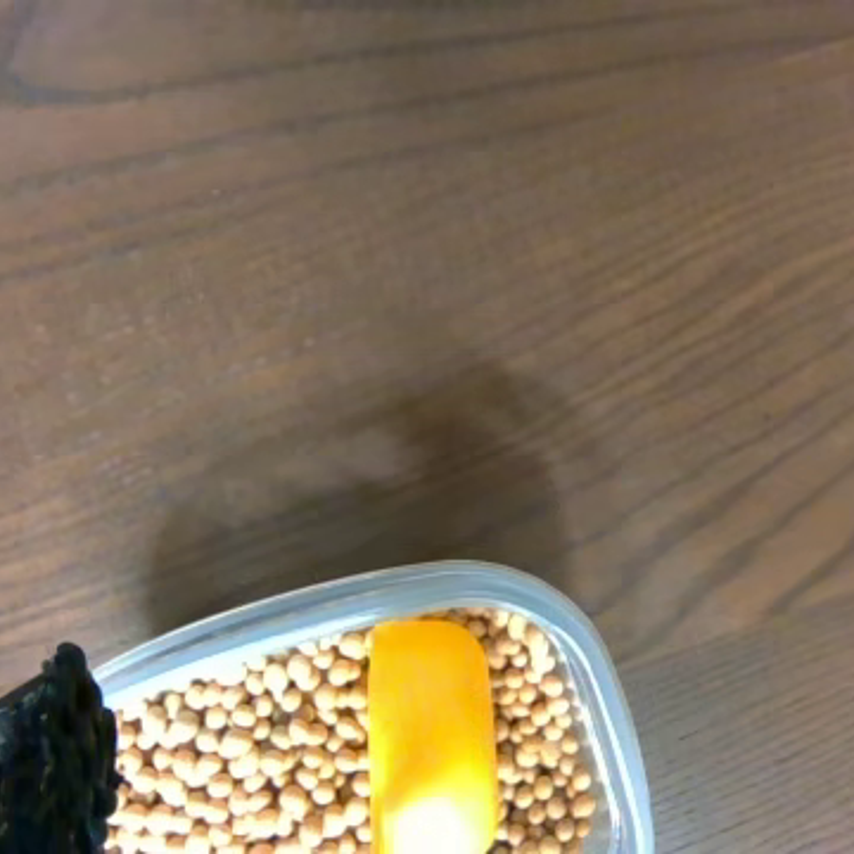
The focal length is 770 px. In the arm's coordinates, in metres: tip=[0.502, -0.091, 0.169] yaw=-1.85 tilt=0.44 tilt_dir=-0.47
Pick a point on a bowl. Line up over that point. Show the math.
Bowl: at (340, 606)
Going straight down, the gripper lands at: (427, 555)
Gap right in the image: about -0.023 m
Gap up in the image: about -0.013 m
Image right, in the arm's axes = (cos(yaw), sin(yaw)) = (cos(-1.85), sin(-1.85)) = (-0.276, -0.961)
Image up, in the arm's axes = (-sin(yaw), cos(yaw)) = (0.961, -0.276)
Move = gap right * image right + gap up * image up = -0.023 * (-0.276, -0.961) + (-0.013) * (0.961, -0.276) = (-0.006, 0.026) m
Goal = tip + move = (0.502, -0.091) + (-0.006, 0.026) = (0.496, -0.065) m
Length of the move = sqrt((-0.006)^2 + 0.026^2) = 0.027 m
Lined up already (within 0.02 m)? 0.027 >= 0.02, so no
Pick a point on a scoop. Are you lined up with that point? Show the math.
Scoop: at (435, 793)
Going straight down, the gripper lands at: (427, 555)
Gap right in the image: about 0.001 m
Gap up in the image: about -0.051 m
Image right, in the arm's axes = (cos(yaw), sin(yaw)) = (cos(-1.85), sin(-1.85)) = (-0.276, -0.961)
Image up, in the arm's axes = (-sin(yaw), cos(yaw)) = (0.961, -0.276)
Move = gap right * image right + gap up * image up = 0.001 * (-0.276, -0.961) + (-0.051) * (0.961, -0.276) = (-0.049, 0.013) m
Goal = tip + move = (0.502, -0.091) + (-0.049, 0.013) = (0.453, -0.078) m
Length of the move = sqrt((-0.049)^2 + 0.013^2) = 0.051 m
Lined up (within 0.02 m)? 0.051 >= 0.02, so no
